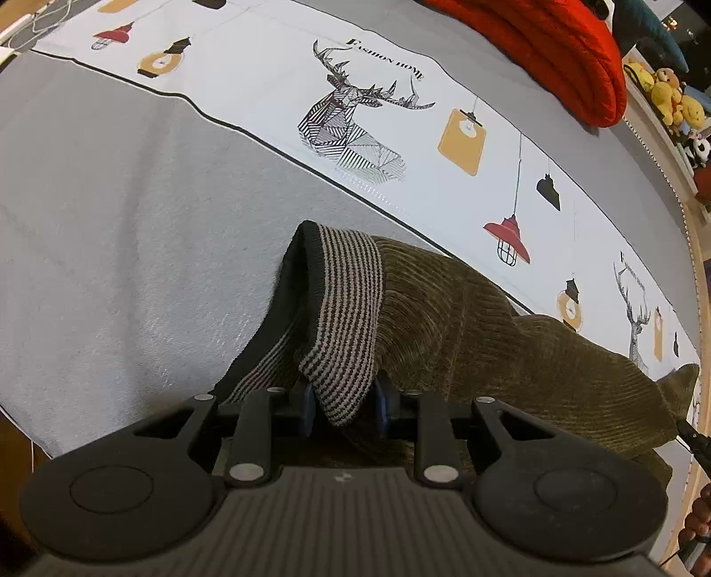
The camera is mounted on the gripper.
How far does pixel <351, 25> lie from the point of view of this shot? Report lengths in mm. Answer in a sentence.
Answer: Pixel <351, 25> lies at roughly 397 mm from the camera.
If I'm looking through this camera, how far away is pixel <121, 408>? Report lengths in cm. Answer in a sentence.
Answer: Pixel <121, 408> appears at a camera distance of 19.6 cm.
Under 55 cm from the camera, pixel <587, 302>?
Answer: yes
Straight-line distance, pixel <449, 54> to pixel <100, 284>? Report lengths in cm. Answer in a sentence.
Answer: Pixel <449, 54> and pixel <100, 284> are 62.4 cm apart.
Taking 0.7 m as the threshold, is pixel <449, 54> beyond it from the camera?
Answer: no
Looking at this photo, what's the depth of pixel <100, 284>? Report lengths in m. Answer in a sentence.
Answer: The depth of pixel <100, 284> is 0.213 m.
